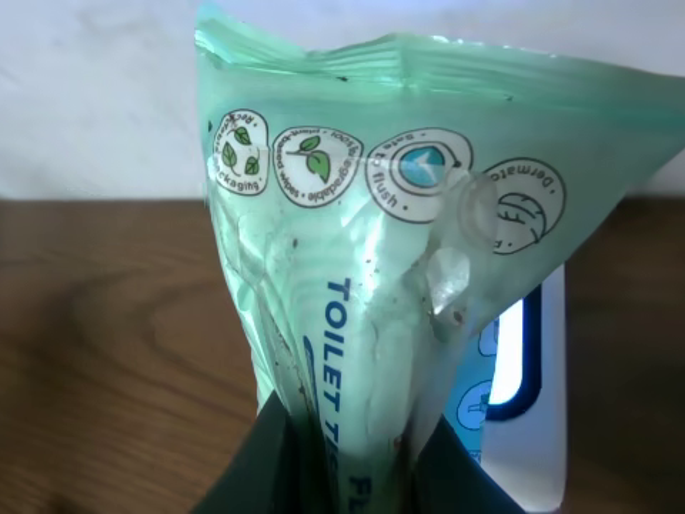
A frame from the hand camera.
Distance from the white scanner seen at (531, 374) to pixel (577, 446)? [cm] 7.4 cm
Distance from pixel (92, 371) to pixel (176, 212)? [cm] 13.4 cm
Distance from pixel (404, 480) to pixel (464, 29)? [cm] 17.6 cm
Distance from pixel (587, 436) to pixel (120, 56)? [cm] 29.9 cm
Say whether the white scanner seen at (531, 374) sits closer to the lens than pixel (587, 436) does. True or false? True
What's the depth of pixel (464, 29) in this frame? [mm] 186 mm
